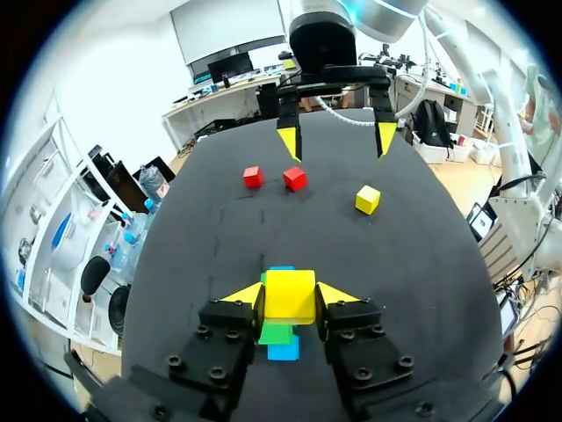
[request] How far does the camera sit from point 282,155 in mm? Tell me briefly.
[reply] The camera depth at point 282,155 is 440 mm.
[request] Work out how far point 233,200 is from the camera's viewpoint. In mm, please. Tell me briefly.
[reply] Point 233,200 appears at a camera distance of 365 mm.
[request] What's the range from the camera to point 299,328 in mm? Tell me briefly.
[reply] Point 299,328 lies at roughly 198 mm from the camera.
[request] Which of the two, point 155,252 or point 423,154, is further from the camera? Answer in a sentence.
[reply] Given point 155,252 and point 423,154, the farther one from the lens is point 423,154.
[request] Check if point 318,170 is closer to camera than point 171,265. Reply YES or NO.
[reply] NO.
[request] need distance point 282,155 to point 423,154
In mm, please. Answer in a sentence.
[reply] Point 423,154 lies at a distance from point 282,155 of about 1620 mm.
